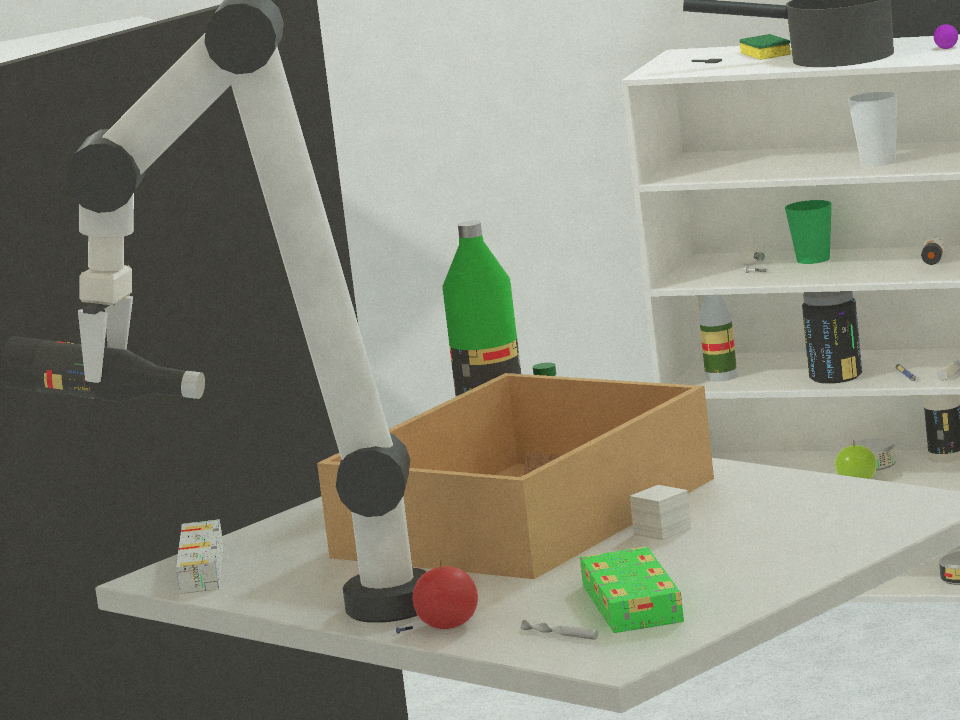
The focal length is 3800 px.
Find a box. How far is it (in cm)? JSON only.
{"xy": [199, 556], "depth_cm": 452.9}
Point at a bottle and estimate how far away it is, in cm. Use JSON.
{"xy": [69, 374], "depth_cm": 428.7}
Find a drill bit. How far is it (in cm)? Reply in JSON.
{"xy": [561, 630], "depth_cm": 419.2}
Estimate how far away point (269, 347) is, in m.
5.093
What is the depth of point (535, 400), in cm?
483.2
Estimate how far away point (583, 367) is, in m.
7.336
